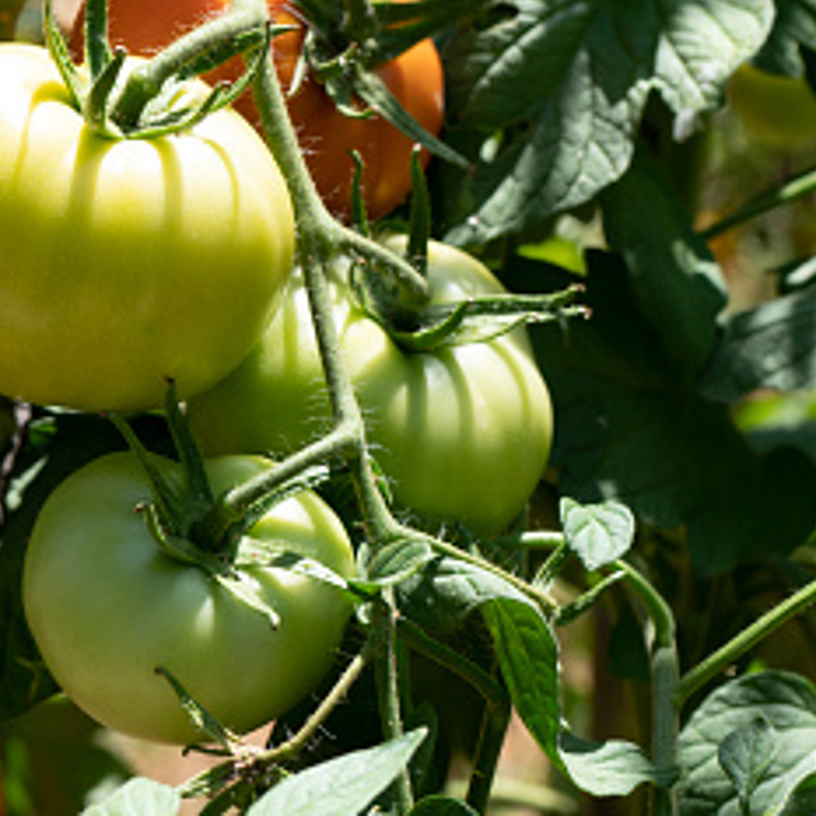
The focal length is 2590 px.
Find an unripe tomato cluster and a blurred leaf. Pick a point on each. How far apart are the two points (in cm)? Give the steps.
Unripe tomato cluster: pixel (190, 313), depth: about 46.9 cm
Blurred leaf: pixel (590, 64), depth: about 59.2 cm
Difference across the image: about 10.5 cm
Depth difference = 59.2 - 46.9 = 12.3 cm
Straight-line distance = sqrt(difference across the image^2 + depth difference^2) = sqrt(10.5^2 + 12.3^2) = 16.2 cm
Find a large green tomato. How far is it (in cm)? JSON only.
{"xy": [64, 236], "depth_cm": 46.1}
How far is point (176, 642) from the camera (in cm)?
46.2
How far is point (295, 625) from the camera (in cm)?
46.8
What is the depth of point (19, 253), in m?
0.462
